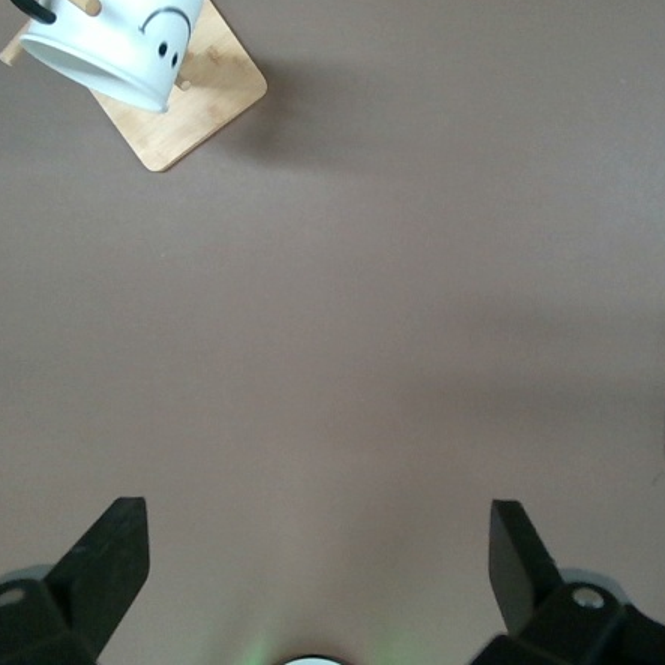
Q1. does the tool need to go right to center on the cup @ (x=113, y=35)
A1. No

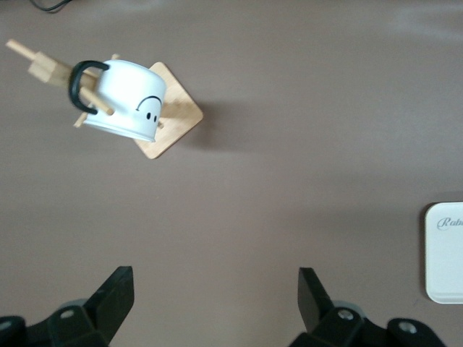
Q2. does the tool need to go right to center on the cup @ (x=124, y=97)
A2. No

